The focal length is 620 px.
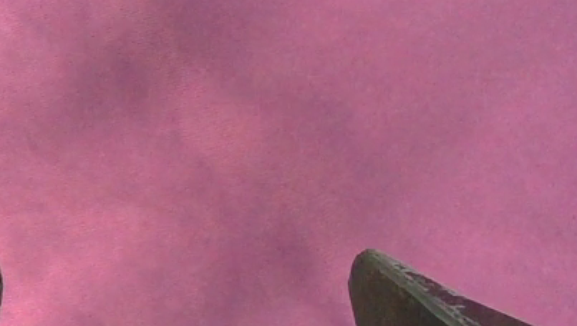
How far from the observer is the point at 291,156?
0.27m

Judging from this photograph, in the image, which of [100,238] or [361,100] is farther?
[361,100]

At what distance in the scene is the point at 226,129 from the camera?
0.26m

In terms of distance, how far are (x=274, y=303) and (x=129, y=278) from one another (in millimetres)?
64

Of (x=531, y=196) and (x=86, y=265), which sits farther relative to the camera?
(x=531, y=196)

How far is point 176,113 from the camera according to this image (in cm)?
25.0

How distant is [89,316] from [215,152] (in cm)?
8.6

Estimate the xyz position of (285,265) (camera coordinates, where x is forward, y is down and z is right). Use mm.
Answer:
(271, 44, -2)

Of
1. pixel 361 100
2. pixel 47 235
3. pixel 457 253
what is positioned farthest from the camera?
pixel 457 253

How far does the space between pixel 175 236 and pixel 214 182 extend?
0.03 m

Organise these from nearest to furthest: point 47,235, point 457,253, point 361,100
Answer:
point 47,235, point 361,100, point 457,253

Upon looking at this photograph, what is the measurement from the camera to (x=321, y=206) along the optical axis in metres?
0.27

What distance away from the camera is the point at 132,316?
0.823 ft

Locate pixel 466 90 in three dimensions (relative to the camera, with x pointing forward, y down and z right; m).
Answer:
(0.291, -0.031, 0.076)

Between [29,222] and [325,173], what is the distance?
0.413 ft

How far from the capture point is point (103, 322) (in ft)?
0.81

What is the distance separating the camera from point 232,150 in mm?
259

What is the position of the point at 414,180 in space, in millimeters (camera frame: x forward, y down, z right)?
(287, 8, 54)

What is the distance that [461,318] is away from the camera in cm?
10.4

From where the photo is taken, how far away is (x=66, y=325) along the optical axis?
9.54 inches

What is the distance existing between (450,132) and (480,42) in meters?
0.04

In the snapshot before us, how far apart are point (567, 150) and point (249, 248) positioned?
0.510ft

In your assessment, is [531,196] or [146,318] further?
[531,196]
